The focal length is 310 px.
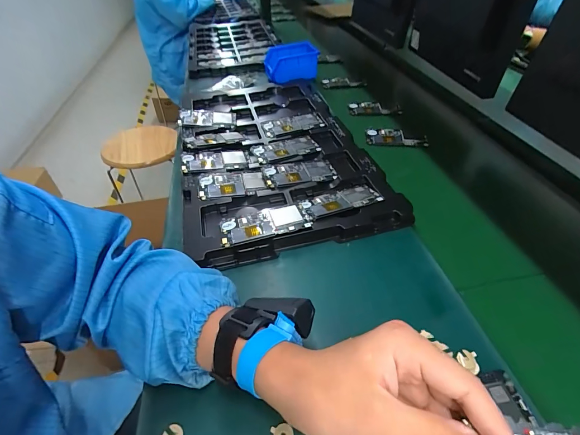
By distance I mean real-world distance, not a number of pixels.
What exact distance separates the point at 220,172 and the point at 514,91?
0.583 meters

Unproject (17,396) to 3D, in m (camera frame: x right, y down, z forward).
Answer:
(-0.233, 0.153, 0.268)

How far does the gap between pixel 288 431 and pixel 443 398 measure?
0.143 m

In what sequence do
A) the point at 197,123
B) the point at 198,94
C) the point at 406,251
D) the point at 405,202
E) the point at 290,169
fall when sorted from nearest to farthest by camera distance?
the point at 406,251
the point at 405,202
the point at 290,169
the point at 197,123
the point at 198,94

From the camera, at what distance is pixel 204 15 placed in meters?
1.246

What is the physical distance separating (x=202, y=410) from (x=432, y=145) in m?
0.720

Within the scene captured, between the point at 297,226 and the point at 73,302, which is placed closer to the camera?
the point at 73,302

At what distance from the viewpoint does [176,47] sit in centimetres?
144.9

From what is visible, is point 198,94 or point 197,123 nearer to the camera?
point 197,123

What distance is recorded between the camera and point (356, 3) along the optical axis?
1.448m

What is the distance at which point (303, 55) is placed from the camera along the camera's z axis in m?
0.829

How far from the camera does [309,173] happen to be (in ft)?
1.768

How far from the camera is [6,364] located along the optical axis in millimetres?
250

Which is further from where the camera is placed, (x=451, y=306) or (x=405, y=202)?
(x=405, y=202)

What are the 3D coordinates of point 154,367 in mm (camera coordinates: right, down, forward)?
(-116, 128, 268)

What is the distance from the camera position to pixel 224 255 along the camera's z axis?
418 mm

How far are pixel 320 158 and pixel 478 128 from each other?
38.9 centimetres

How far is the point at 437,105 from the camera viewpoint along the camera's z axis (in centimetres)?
71.6

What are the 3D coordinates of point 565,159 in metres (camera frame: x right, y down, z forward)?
(0.495, -0.104, 0.564)

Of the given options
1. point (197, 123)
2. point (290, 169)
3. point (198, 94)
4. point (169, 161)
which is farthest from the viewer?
point (169, 161)

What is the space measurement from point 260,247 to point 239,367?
190mm

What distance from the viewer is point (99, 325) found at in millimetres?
309

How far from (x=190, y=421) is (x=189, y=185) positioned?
342mm
